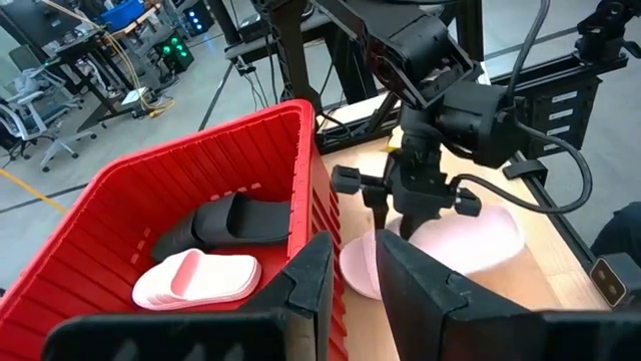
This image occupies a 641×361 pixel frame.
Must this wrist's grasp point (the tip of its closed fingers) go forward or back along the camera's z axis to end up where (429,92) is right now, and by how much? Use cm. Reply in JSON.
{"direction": "forward", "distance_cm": 20.5}

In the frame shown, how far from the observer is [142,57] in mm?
4278

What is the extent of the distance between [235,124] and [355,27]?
0.973 feet

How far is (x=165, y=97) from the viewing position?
4.12 metres

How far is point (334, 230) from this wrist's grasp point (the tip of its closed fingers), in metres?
0.39

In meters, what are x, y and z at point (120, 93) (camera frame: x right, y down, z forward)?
(-2.684, -1.193, 4.258)

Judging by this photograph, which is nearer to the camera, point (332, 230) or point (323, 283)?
point (323, 283)

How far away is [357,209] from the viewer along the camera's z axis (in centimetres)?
60.6

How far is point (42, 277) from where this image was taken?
18.56 inches

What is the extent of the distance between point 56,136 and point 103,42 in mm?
1314

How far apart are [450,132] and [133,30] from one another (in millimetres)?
4969

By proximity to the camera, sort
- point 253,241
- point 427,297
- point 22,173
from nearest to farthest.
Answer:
point 427,297 < point 253,241 < point 22,173

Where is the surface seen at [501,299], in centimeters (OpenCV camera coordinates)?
(3.3, 2.2, 6.0)

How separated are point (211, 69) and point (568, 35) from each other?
382.2 cm

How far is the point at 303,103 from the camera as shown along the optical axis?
1.726 ft

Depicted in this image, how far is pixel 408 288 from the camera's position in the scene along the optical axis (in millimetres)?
75

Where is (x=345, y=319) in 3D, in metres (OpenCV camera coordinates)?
(0.031, 0.194, 0.462)

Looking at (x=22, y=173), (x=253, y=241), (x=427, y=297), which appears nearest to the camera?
(x=427, y=297)

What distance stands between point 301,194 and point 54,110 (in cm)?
495.6

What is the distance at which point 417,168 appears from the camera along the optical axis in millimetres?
355

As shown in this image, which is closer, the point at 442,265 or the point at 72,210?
the point at 442,265

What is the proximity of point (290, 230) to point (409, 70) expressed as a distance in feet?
0.66

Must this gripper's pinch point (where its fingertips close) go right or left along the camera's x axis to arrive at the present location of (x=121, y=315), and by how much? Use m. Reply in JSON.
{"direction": "left", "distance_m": 0.032}

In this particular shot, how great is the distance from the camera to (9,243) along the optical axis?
9.181ft

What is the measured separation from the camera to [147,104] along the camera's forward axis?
157.67 inches

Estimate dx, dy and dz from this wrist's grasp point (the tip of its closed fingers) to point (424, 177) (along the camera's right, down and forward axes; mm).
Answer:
(98, -25, 237)

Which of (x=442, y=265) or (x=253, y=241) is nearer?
(x=442, y=265)
